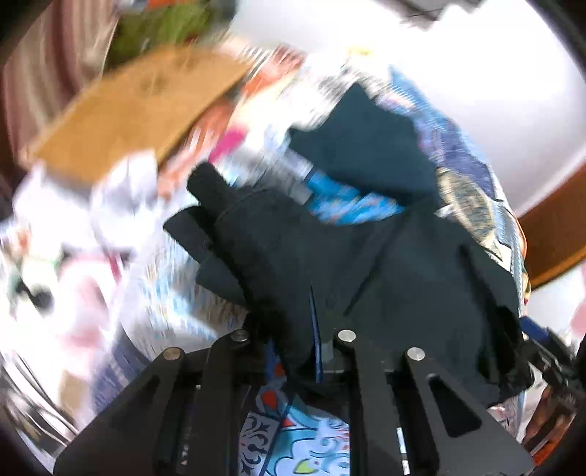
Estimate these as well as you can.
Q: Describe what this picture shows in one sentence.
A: A black gripper is at a piece of dark, crumpled cloth lying over brightly patterned fabric, with blurred clutter around it.
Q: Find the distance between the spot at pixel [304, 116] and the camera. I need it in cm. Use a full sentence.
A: In camera coordinates, the spot at pixel [304, 116] has a depth of 36.4 centimeters.
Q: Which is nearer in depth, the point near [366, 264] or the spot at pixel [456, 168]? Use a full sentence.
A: Between the point near [366, 264] and the spot at pixel [456, 168], the one that comes first in depth is the point near [366, 264].
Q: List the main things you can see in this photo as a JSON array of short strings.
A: ["dark crumpled cloth", "colorful patterned fabric", "black gripper parts with round metal bolts", "white plastic-looking item", "flat tan object"]
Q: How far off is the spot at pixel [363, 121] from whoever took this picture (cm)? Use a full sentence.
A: The camera sees the spot at pixel [363, 121] at a depth of 38.2 centimeters.
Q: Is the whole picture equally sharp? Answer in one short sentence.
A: No, the outer areas are blurry while the middle is clearer.
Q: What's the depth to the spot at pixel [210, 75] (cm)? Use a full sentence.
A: Measured from the camera, the spot at pixel [210, 75] is 38.9 centimeters away.
